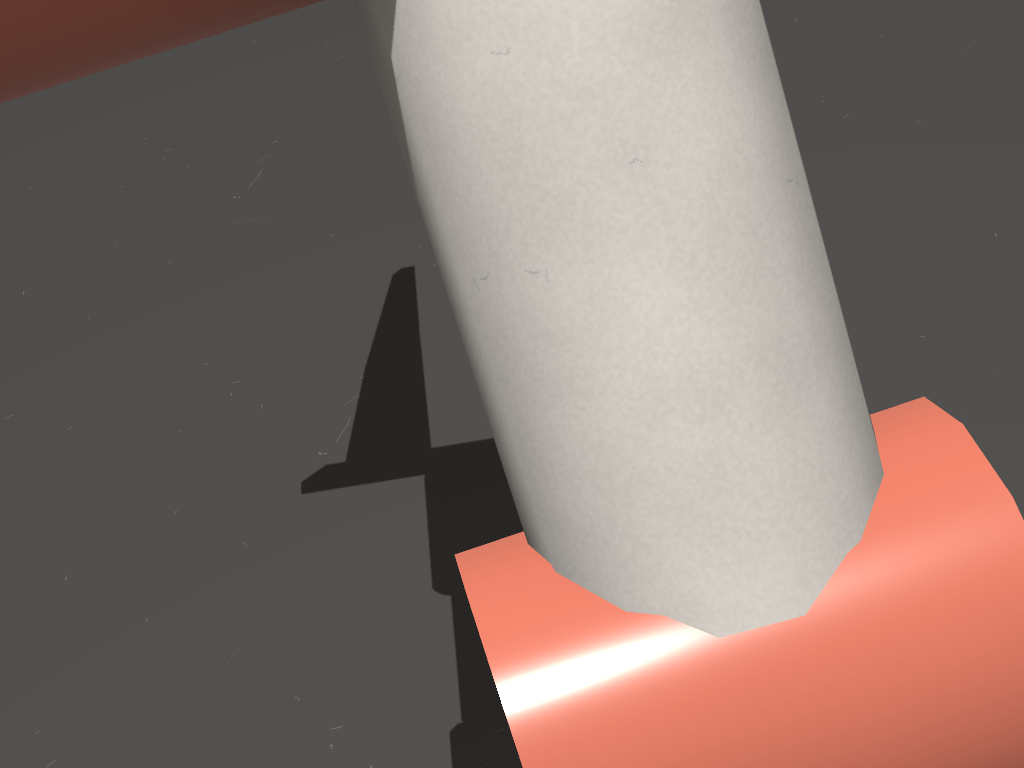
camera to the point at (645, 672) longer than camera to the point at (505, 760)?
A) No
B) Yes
A)
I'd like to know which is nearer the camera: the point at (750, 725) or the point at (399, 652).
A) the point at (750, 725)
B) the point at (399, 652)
A)
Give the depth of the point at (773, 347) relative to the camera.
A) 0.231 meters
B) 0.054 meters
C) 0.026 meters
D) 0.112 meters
A)
